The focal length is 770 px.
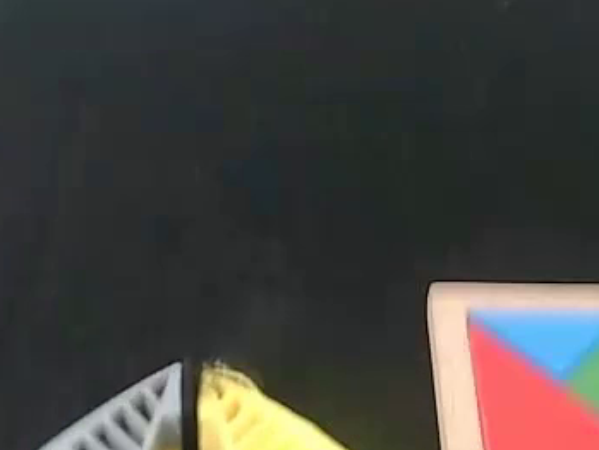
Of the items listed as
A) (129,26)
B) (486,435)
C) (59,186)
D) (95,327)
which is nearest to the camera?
(486,435)

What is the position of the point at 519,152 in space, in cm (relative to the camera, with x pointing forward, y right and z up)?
(33.4, 9.2, 3.0)

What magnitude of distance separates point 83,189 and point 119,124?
55 millimetres

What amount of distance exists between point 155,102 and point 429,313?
212 mm

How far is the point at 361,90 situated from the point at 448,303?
15.2cm

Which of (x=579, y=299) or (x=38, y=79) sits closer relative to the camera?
(x=579, y=299)

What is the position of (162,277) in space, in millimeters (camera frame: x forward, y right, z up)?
(307, -55, -21)

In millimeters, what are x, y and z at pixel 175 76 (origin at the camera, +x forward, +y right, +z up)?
(434, -69, 83)

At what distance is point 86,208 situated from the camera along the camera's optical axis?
13.82 inches

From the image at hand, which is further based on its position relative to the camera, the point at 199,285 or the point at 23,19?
the point at 23,19

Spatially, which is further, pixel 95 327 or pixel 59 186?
pixel 59 186

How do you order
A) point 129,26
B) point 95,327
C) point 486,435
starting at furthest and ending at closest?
point 129,26, point 95,327, point 486,435

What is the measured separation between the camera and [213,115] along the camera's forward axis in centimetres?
39.6

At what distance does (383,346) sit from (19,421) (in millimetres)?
129

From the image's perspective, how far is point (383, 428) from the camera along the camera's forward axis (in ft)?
0.786

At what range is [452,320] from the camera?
0.882 ft

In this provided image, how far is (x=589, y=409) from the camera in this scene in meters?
0.234

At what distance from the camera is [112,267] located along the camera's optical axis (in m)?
0.317

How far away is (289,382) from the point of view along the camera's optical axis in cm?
25.8

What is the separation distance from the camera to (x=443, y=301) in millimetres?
276

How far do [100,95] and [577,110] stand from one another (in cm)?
24.6

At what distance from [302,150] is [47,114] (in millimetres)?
155

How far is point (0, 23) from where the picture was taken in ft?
1.691
